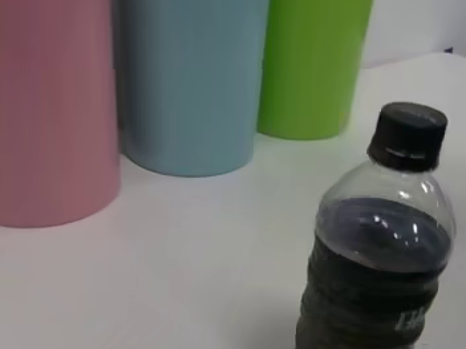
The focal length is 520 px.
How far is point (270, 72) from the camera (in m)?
0.61
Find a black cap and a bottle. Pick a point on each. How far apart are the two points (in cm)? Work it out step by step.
Black cap: pixel (401, 137), depth ≈ 22.5 cm
Bottle: pixel (379, 248), depth ≈ 23.8 cm
Gap in the image plane ≈ 4.9 cm
Depth gap = 23.8 - 22.5 = 1.3 cm
Distance = √(gap in the image plane² + depth gap²) = √(4.9² + 1.3²) = 5.1 cm
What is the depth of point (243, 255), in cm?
44.9
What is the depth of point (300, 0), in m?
0.56
